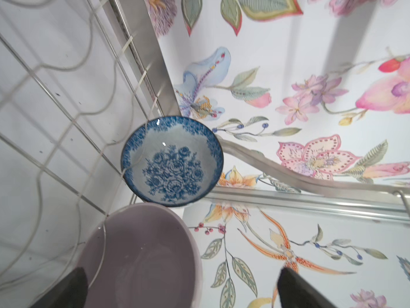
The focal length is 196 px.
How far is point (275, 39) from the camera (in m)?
0.27
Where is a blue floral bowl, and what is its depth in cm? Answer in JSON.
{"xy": [172, 164], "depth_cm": 27.2}
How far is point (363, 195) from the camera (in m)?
0.21
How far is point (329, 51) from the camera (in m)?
0.27
